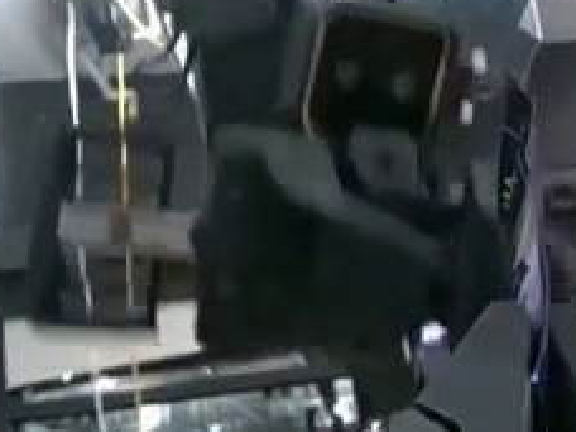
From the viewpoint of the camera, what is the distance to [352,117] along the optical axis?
0.909 ft

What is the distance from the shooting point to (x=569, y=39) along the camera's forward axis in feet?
12.464

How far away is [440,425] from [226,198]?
6.27 inches

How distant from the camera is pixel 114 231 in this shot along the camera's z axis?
9.48 inches

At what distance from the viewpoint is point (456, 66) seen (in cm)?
27.3

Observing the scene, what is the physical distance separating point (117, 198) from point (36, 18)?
3.174 metres

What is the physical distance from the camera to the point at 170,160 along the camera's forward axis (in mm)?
250

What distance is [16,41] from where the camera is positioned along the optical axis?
11.018 ft

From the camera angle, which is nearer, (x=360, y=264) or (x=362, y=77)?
(x=360, y=264)

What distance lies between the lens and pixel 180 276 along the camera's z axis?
241 mm

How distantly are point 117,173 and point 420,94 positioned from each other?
0.331 ft

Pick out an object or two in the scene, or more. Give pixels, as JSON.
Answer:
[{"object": "sachet", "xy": [519, 256]}]

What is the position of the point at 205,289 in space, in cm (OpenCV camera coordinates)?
(-2.0, 1.9, 22.4)

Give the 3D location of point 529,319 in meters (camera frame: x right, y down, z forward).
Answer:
(0.029, 0.013, 0.095)

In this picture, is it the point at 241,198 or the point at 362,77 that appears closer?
the point at 241,198

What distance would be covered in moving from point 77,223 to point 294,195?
0.199 ft

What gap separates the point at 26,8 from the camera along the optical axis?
314.8 cm
